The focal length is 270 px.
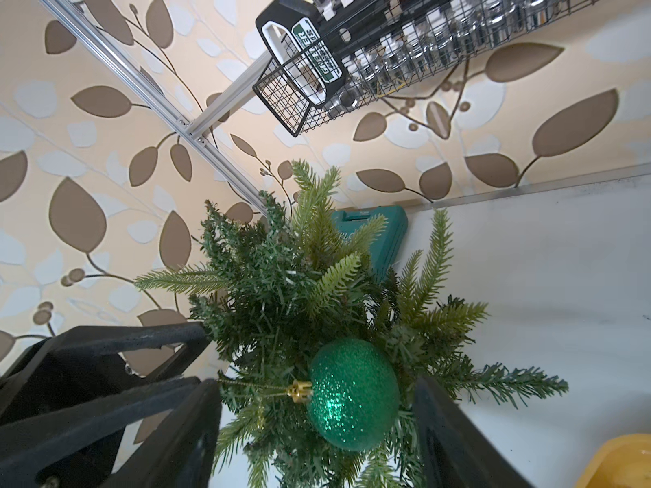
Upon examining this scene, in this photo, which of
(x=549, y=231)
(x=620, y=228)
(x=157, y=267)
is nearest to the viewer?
(x=620, y=228)

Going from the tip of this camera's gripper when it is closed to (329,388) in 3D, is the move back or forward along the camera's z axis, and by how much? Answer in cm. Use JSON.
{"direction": "forward", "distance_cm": 5.5}

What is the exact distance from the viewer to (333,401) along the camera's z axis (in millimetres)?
148

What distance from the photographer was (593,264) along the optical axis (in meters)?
0.386

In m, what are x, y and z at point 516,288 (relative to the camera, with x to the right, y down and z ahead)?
(0.283, 0.061, 0.426)

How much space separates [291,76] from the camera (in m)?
0.350

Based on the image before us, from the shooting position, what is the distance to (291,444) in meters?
0.179

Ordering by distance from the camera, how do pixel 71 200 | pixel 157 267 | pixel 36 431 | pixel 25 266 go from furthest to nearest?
pixel 157 267 → pixel 71 200 → pixel 25 266 → pixel 36 431

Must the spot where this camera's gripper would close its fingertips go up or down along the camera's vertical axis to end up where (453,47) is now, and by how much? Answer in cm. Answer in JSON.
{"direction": "up", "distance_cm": 22.2}

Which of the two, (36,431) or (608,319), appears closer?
(36,431)

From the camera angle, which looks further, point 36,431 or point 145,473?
point 36,431

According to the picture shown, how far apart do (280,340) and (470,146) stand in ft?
1.598

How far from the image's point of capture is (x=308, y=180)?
0.190 metres

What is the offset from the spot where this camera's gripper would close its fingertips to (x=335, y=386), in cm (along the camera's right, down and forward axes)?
(1.0, 2.3, 5.5)

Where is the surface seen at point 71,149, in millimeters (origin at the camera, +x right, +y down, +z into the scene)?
(-555, -193, 561)

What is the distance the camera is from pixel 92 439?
0.403ft

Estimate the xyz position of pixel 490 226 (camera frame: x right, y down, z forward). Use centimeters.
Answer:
(29.4, -2.9, 50.7)

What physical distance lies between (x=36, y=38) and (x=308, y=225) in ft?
2.571

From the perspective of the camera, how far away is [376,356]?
165 mm

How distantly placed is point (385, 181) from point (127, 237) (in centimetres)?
62.8

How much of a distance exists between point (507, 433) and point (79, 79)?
97.9 cm

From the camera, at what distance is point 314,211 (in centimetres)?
18.8

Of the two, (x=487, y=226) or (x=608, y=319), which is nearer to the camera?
(x=608, y=319)

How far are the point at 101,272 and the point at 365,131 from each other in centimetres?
65.1

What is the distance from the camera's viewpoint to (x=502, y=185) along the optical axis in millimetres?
541

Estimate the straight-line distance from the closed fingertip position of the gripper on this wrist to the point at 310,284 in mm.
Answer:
86

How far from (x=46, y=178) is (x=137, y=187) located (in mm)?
163
